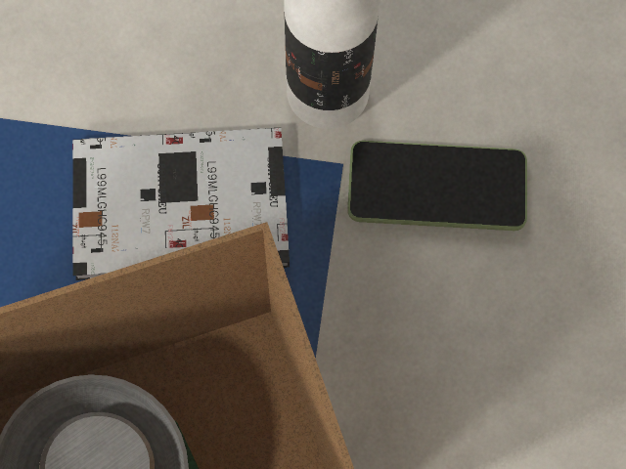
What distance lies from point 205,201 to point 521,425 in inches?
13.11

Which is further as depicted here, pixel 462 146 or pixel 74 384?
pixel 462 146

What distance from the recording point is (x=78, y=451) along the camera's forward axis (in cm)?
90.2

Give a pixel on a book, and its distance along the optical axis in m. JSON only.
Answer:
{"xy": [172, 194], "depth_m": 1.068}

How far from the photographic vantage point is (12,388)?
0.997 metres

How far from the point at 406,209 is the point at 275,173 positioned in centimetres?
12.0

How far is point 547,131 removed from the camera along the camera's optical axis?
1.107 m

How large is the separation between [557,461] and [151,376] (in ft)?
1.141

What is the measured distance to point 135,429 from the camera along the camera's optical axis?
0.918m

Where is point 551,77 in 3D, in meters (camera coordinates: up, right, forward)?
(0.146, 0.221, 1.125)

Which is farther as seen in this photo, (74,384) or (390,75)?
(390,75)

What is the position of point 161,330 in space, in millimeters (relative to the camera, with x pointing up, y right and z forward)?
(-78, -123, 988)

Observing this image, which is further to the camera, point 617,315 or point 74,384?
point 617,315

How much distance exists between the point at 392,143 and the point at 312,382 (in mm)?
322

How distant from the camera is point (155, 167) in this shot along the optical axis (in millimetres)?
1076

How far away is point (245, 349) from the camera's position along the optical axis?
1036 millimetres

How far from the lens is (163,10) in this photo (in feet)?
3.755

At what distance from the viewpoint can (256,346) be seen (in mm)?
1037
